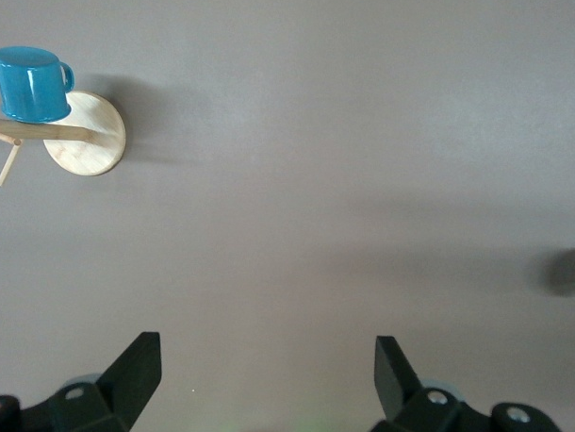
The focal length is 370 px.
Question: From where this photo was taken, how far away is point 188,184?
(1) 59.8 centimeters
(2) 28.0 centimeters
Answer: 1

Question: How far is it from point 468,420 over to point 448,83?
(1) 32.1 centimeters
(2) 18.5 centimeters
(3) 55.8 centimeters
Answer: 3

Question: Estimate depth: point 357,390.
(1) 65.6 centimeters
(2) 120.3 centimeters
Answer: 1

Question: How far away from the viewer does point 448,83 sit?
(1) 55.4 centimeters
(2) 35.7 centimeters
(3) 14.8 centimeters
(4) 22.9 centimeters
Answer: 1

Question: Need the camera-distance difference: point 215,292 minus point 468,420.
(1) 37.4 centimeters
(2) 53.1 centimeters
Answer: 2

